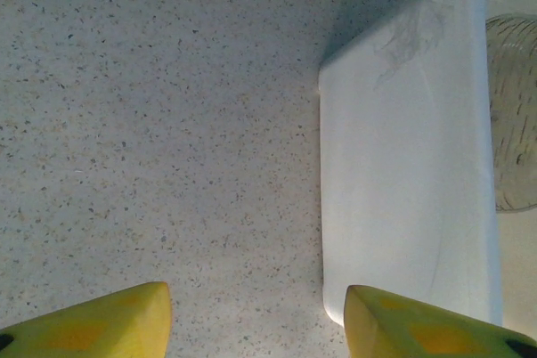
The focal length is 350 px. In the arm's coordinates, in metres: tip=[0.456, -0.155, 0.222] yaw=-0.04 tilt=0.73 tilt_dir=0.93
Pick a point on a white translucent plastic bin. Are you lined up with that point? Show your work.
White translucent plastic bin: pixel (409, 218)
Going straight down, the gripper lands at: (139, 243)
Error right in the picture ≈ 0.161 m
Error up in the picture ≈ 0.021 m
Picture right, in the arm's axes = (cos(yaw), sin(yaw)) = (cos(-0.04), sin(-0.04)) = (0.999, -0.040)
Picture up, in the arm's axes = (-sin(yaw), cos(yaw)) = (0.040, 0.999)
Move = error right × picture right + error up × picture up = 0.161 × (0.999, -0.040) + 0.021 × (0.040, 0.999) = (0.162, 0.015) m
Target = tip + move = (0.456, -0.155) + (0.162, 0.015) = (0.618, -0.140) m
Length of the move = √(0.162² + 0.015²) = 0.163 m
Lined up (within 0.02 m)? 0.163 ≥ 0.02, so no
